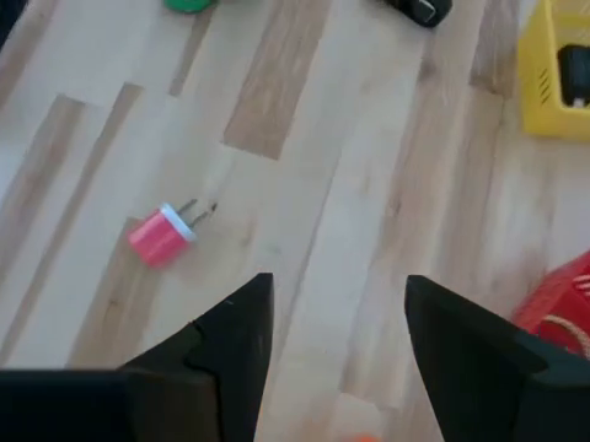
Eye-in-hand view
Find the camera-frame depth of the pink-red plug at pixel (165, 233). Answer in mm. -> ~257 mm
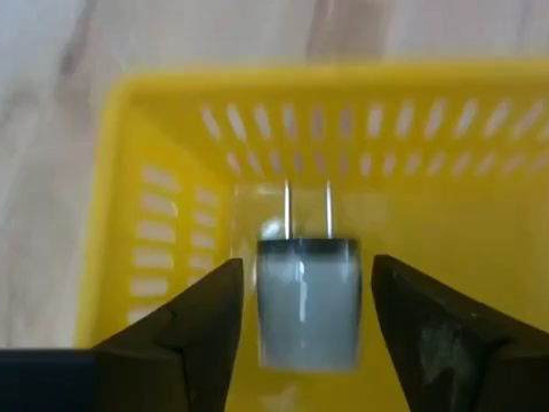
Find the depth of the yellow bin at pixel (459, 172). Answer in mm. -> ~114 mm
